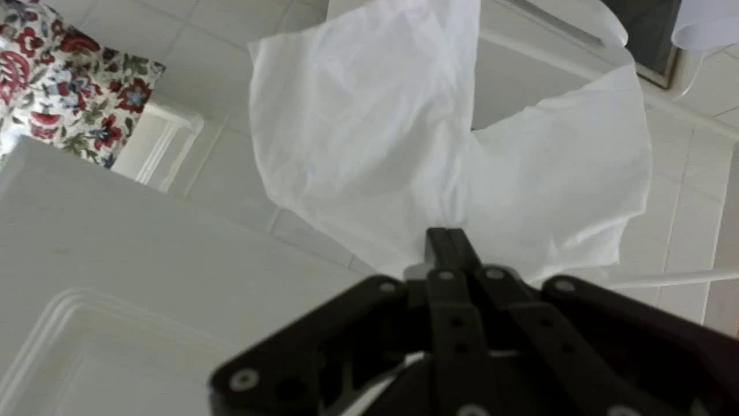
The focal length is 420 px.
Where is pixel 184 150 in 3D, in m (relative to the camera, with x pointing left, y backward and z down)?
(0.245, -0.557, -0.077)

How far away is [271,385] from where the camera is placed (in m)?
0.08

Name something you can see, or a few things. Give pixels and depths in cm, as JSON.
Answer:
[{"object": "cabinet door", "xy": [126, 359], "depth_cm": 21.8}, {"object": "white cloth", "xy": [415, 138], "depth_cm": 16.7}]

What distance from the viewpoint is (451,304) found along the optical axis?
10.5 centimetres

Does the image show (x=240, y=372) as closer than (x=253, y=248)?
Yes

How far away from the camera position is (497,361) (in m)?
0.09

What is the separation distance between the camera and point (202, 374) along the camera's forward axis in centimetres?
22.5

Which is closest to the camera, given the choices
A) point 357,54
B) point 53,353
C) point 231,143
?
point 357,54

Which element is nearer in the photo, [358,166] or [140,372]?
[358,166]

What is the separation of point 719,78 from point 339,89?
0.69 meters

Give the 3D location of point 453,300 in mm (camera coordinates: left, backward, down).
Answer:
(-21, -109, 24)

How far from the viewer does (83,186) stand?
0.23m

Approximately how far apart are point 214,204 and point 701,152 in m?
0.77

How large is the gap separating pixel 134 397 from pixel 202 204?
1.200 ft

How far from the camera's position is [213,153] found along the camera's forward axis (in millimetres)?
566

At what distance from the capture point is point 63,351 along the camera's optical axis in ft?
0.70

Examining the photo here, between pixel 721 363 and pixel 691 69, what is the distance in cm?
41.2

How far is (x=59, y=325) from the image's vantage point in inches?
8.42
